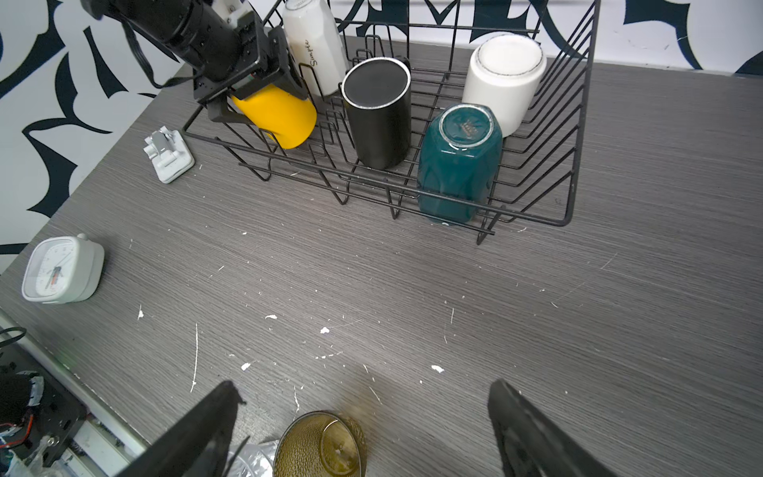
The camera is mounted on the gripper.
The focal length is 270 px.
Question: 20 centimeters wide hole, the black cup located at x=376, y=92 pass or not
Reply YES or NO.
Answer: YES

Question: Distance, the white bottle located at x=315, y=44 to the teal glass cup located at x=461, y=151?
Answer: 29.8 centimeters

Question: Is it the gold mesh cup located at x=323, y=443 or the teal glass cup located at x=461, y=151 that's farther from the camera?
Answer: the gold mesh cup

